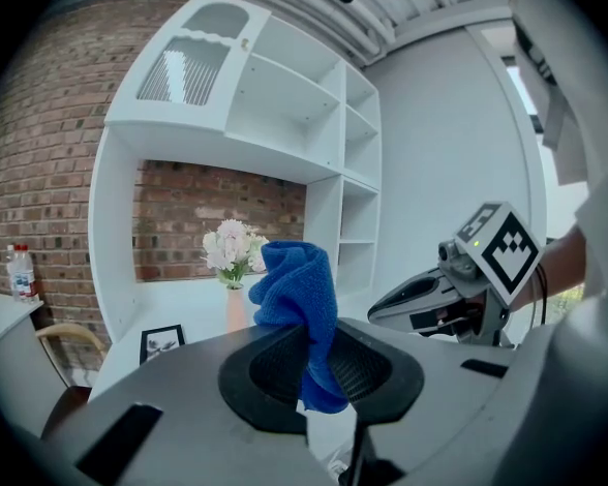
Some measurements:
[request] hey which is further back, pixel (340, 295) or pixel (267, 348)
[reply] pixel (340, 295)
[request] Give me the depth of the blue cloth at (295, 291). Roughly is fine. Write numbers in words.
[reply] four inches
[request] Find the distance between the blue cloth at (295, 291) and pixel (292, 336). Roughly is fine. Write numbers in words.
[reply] one inch
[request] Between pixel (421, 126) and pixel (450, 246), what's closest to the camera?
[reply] pixel (450, 246)
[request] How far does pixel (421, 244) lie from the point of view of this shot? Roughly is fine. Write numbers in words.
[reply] thirty-two inches
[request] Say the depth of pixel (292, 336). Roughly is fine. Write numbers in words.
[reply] three inches
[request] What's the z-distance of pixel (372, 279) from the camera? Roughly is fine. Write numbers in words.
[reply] twenty-nine inches
